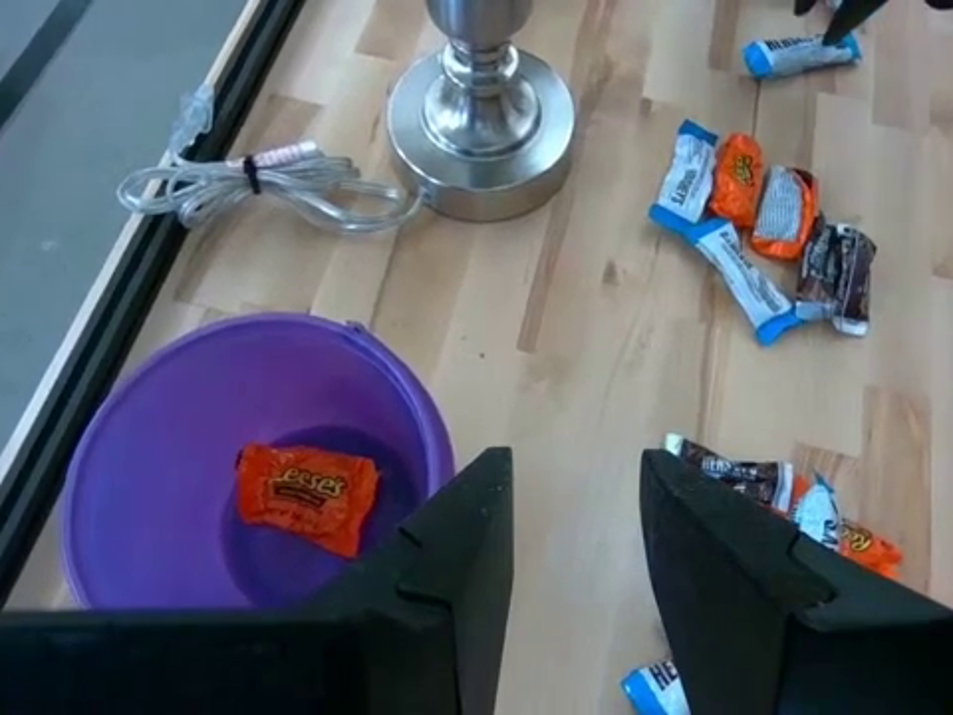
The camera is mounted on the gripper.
**Is the purple cup to the gripper's left or to its right?**
left

**Where's the orange-wrapped candy relative to the claw, left or right?**
left

**Find how much the orange-wrapped candy is above or below the end effector axis, per the wrist camera. Measure in cm.**
down: 12.9

**Should the arm shift up or down, in the image from its camera, to be aimed at the purple cup?**
down

